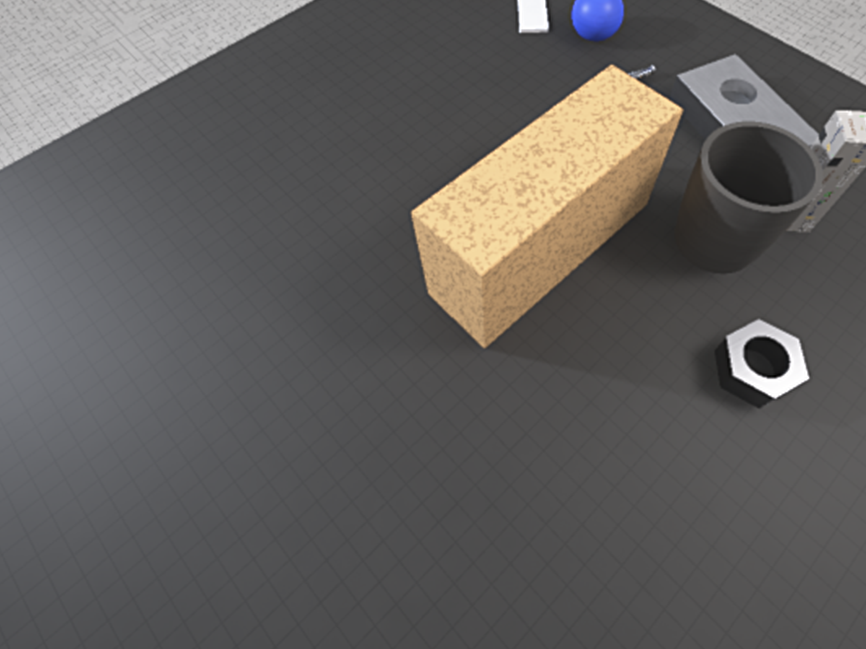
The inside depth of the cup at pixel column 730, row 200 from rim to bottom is 6.9 cm.
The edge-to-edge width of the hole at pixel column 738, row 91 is 2.6 cm.
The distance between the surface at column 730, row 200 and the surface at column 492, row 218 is 12.5 cm.
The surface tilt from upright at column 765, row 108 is 90°.
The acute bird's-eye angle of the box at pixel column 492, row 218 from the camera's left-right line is 41°.
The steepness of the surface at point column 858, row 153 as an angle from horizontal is 90°.
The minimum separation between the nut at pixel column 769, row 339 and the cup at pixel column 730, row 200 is 3.8 cm.
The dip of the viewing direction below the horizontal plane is 64°.
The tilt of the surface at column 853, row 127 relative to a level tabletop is 0°.
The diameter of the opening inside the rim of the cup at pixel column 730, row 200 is 5.6 cm.
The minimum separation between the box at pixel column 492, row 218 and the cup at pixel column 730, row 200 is 1.7 cm.
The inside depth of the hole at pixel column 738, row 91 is 1.1 cm.
